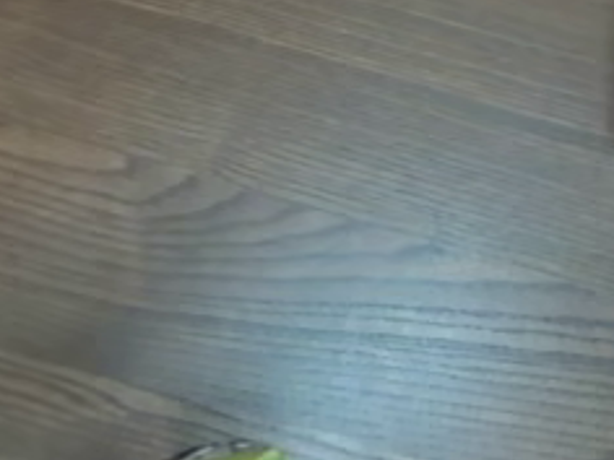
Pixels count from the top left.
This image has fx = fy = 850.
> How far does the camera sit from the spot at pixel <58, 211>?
46.5 cm
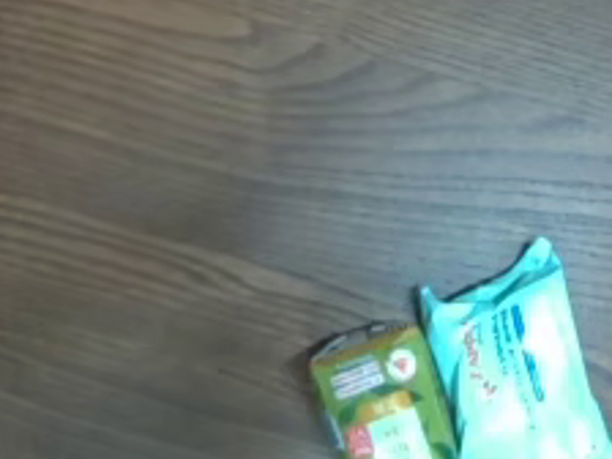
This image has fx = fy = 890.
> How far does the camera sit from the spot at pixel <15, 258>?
47.1 cm
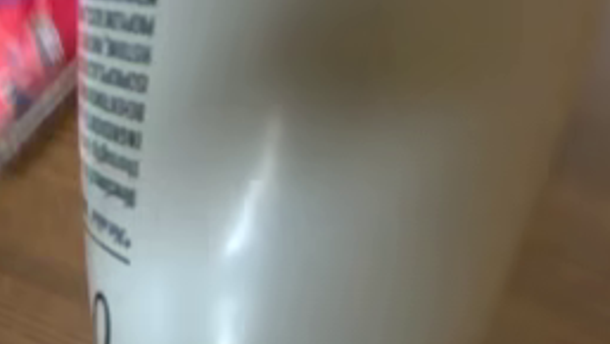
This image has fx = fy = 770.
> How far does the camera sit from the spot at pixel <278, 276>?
6.3 cm
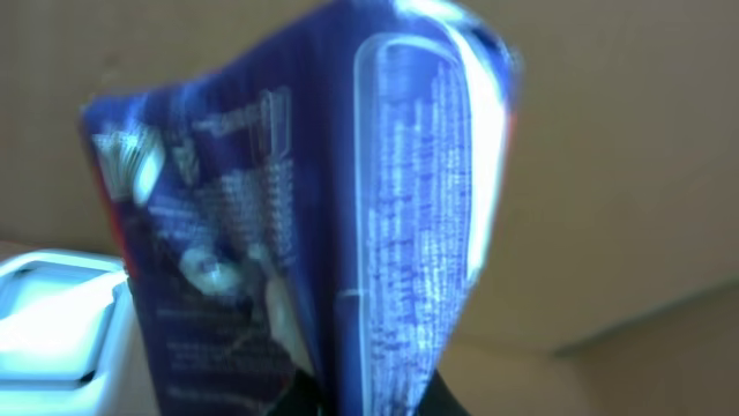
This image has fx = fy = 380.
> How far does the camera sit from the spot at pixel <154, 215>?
10.4 cm
